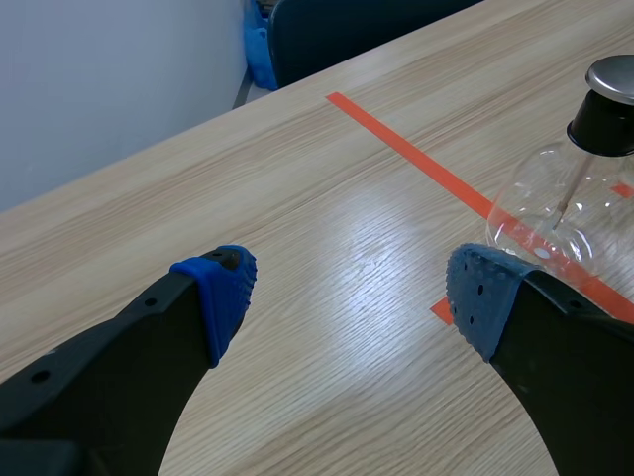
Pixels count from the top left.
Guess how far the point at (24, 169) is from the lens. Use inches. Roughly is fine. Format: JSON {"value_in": 29}
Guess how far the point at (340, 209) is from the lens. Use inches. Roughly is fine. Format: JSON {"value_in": 15}
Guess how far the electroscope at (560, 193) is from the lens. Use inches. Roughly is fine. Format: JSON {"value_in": 10}
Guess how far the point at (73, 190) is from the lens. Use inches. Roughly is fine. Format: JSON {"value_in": 18}
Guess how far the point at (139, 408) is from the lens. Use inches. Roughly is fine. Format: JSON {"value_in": 3}
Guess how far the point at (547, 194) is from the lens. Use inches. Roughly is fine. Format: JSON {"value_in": 10}
